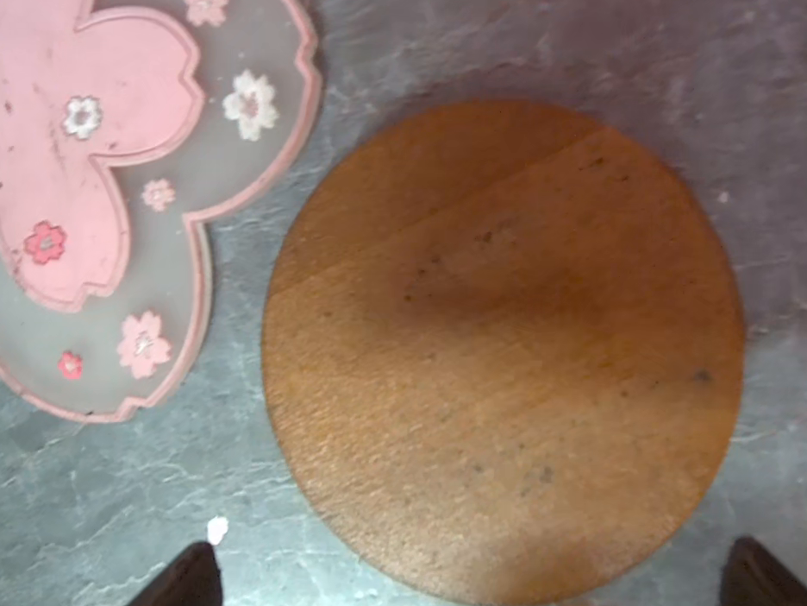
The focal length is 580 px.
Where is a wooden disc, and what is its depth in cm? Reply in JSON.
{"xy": [501, 355], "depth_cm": 13.2}
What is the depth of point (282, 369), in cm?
13.7
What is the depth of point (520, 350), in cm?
13.1
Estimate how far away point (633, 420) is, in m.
0.130
